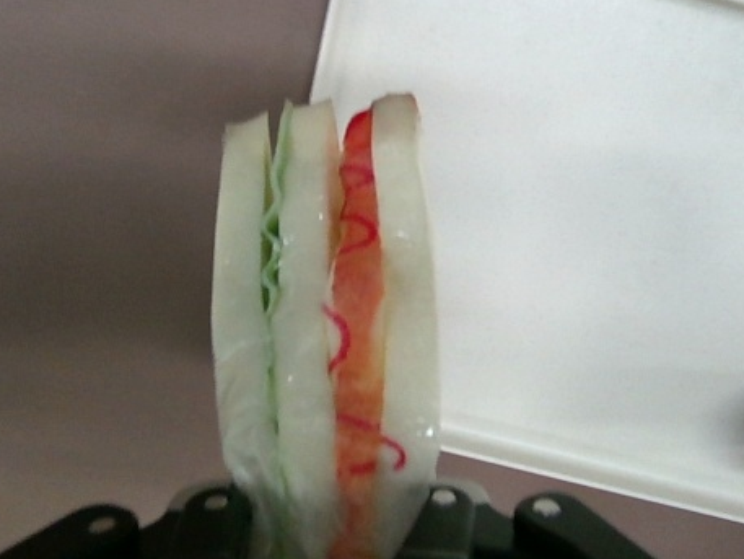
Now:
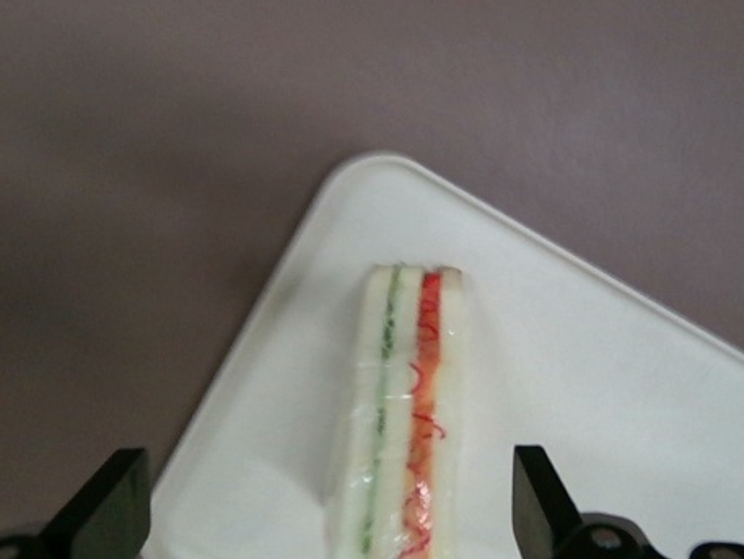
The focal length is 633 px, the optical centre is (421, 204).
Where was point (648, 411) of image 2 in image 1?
out of view
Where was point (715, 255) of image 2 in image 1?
out of view
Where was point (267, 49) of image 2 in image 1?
out of view
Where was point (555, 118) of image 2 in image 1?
out of view
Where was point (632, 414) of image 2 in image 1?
[732, 136]
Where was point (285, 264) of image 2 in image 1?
[324, 65]
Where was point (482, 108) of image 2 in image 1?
out of view
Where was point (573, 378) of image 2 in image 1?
[659, 112]
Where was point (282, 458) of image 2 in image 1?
hidden
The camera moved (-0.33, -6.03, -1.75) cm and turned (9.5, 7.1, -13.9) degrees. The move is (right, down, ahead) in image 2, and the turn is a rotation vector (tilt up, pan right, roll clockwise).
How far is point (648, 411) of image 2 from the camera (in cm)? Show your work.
Same point in image 1: out of view, so can't triangulate
Depth ≈ 33.0 cm
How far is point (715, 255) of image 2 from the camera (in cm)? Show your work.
Same point in image 1: out of view, so can't triangulate
Depth ≈ 32.4 cm
